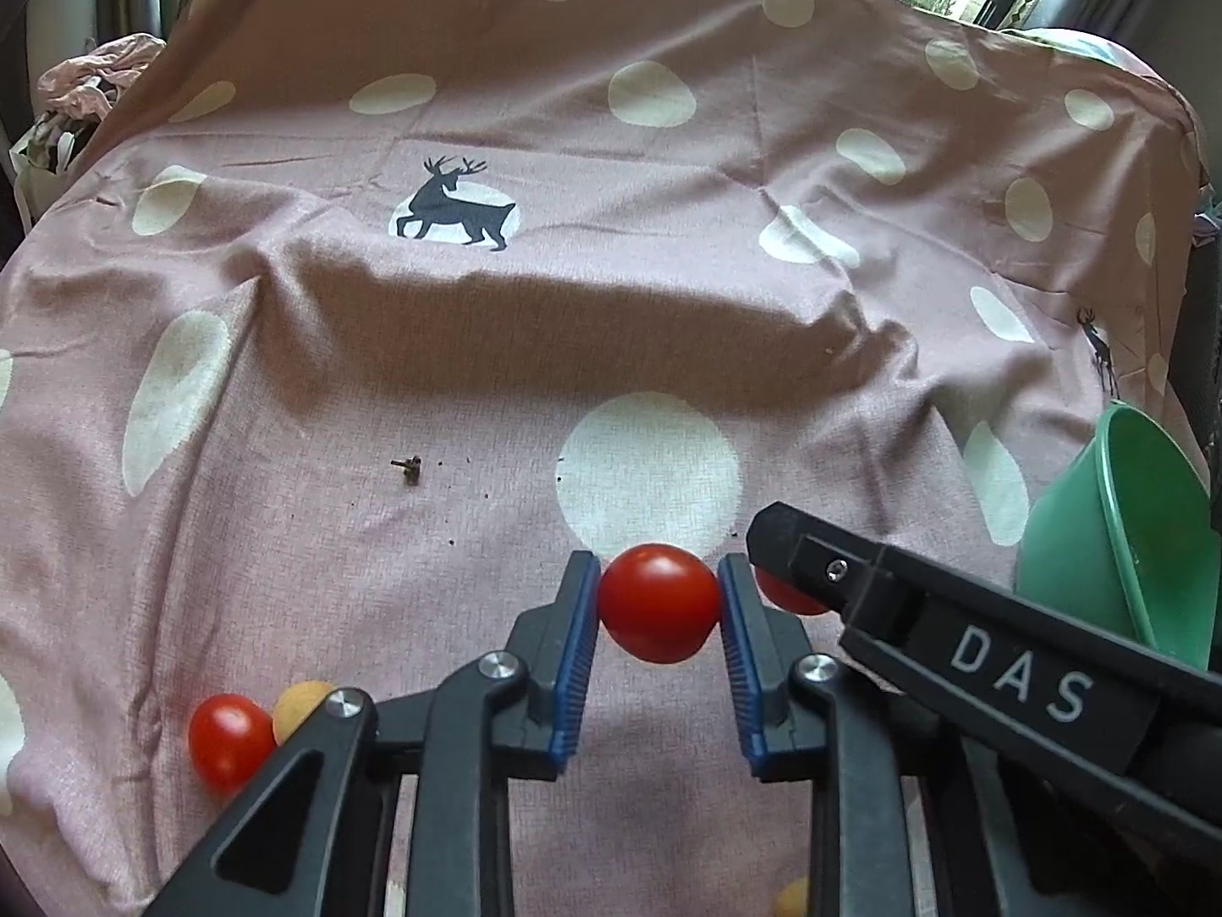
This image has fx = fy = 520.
[request] Measure the width of the red tomato at <656, 597> from the image.
(1) 1.0 inches (2) 3.3 inches (3) 2.2 inches (4) 1.5 inches
[reply] (1)
[request] How much distance separates the camera from the red tomato at <656, 597>?
(1) 8.1 inches (2) 2.0 inches (3) 16.3 inches (4) 4.0 inches
[reply] (4)
